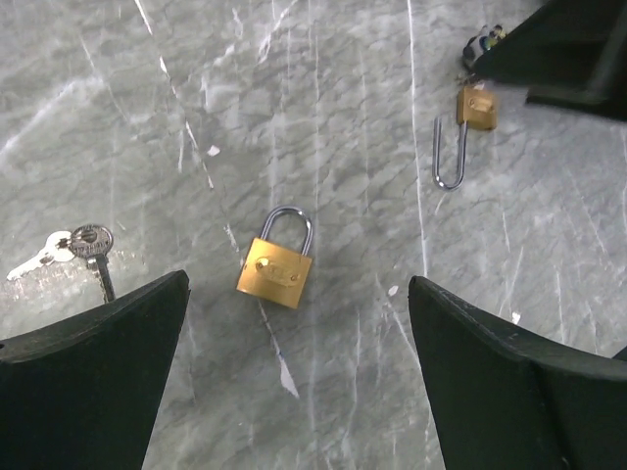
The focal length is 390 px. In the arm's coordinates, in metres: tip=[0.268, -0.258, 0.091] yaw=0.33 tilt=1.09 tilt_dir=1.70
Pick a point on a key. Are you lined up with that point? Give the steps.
Key: at (90, 240)
Where the gripper would land, going straight down: (258, 288)
Error right in the picture ≈ -0.086 m
Error up in the picture ≈ 0.023 m
Picture right, in the arm's axes = (cos(yaw), sin(yaw)) = (cos(0.33), sin(0.33)) = (0.946, 0.324)
Picture up, in the arm's axes = (-sin(yaw), cos(yaw)) = (-0.324, 0.946)
Move = error right × picture right + error up × picture up = -0.086 × (0.946, 0.324) + 0.023 × (-0.324, 0.946) = (-0.089, -0.006) m
Target = tip + move = (0.268, -0.258) + (-0.089, -0.006) = (0.179, -0.264) m
Distance to move = √((-0.089)² + (-0.006)²) = 0.089 m
Lined up (within 0.02 m)? 0.089 ≥ 0.02, so no
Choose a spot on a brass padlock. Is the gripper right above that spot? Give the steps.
Brass padlock: at (275, 271)
Where the gripper would land, going straight down: (258, 288)
Error right in the picture ≈ 0.009 m
Error up in the picture ≈ 0.010 m
Picture right, in the arm's axes = (cos(yaw), sin(yaw)) = (cos(0.33), sin(0.33)) = (0.946, 0.324)
Picture up, in the arm's axes = (-sin(yaw), cos(yaw)) = (-0.324, 0.946)
Move = error right × picture right + error up × picture up = 0.009 × (0.946, 0.324) + 0.010 × (-0.324, 0.946) = (0.005, 0.012) m
Target = tip + move = (0.268, -0.258) + (0.005, 0.012) = (0.273, -0.246) m
Distance to move = √(0.005² + 0.012²) = 0.013 m
Lined up (within 0.02 m)? 0.013 < 0.02, so yes
